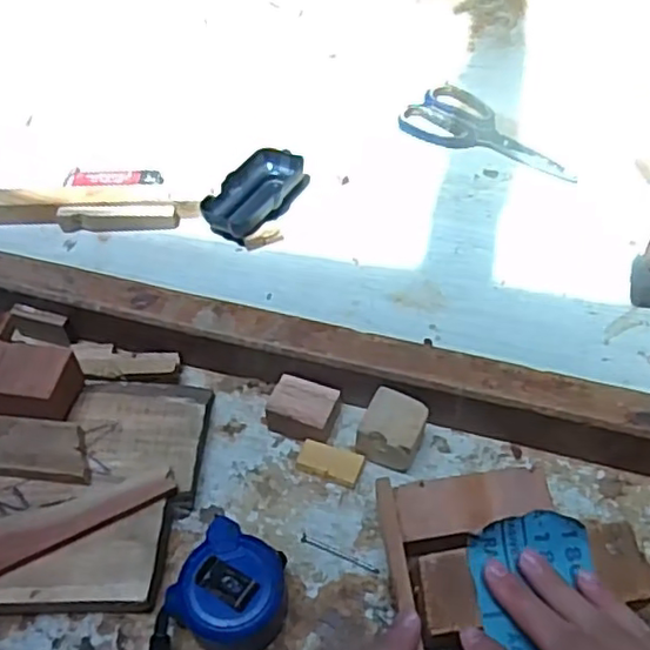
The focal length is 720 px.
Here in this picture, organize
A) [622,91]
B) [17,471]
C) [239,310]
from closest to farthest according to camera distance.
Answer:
[17,471]
[239,310]
[622,91]

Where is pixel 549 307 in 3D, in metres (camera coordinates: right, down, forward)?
(0.180, -0.014, 0.577)

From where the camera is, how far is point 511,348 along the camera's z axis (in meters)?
0.548

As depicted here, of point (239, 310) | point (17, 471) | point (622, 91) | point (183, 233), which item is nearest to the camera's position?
point (17, 471)

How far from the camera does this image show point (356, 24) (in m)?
0.851

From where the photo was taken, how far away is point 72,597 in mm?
414

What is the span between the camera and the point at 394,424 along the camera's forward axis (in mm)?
465

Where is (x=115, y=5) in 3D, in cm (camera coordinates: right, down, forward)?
(-25.9, -39.6, 88.9)

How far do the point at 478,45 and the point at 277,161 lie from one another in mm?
331

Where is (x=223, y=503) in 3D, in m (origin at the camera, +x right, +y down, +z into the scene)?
(-0.066, 0.117, 0.471)

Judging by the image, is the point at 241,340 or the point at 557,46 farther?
the point at 557,46

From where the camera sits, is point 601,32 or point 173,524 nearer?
point 173,524

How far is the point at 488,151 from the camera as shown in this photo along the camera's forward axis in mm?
697

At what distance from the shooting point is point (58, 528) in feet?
1.424

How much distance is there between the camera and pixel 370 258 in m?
0.612

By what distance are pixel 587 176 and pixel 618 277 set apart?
0.134m

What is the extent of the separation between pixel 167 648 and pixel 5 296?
287mm

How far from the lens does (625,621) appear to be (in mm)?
355

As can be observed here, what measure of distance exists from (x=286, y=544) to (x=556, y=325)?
27.3 cm

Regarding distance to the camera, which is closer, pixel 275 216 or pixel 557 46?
pixel 275 216

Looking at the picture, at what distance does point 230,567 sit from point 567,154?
20.32 inches

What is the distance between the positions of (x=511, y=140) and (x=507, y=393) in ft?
1.100

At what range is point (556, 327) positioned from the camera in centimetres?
56.3
